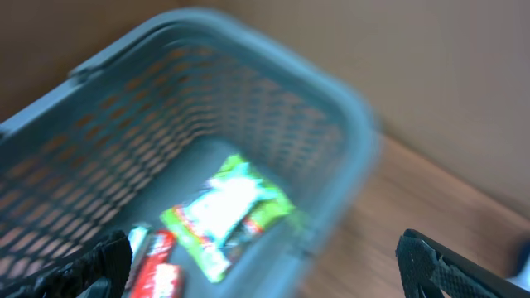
1. To point the jaws dead-on at the red packet at (158, 269), how much should they move horizontally and vertically in the gripper frame? [cm] Return JSON. Use signs: + is right and up.
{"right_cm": -15.9, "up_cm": -26.4}
2. The red packet at (158, 269): how far in front of the fingers, along the direction the hand points? [cm] Return JSON.
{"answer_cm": 20.9}
3. How much reach is still needed along the approach axis to get level with the green packet at (228, 210)? [cm] Return JSON.
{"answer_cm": 27.1}
4. On which side, left or right, of the fingers is the green packet at (228, 210)? Return JSON.
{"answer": "left"}
